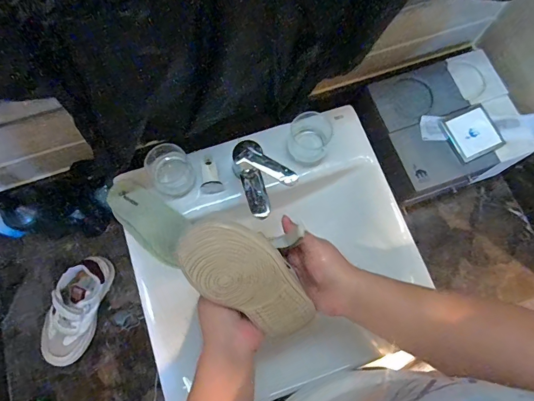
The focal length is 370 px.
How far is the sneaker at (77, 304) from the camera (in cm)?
69.2
